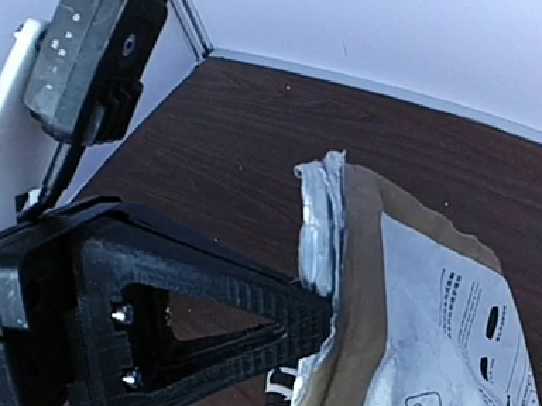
**What is the true 3D distance from point (287,176) to point (110,167) in metres?**
0.297

**How far does point (373,4) lie from the point of view of this shot in metres?**
0.572

**Quick sanity check: point (110,167) more than 1.7 m out from the camera? (Y/N)**
N

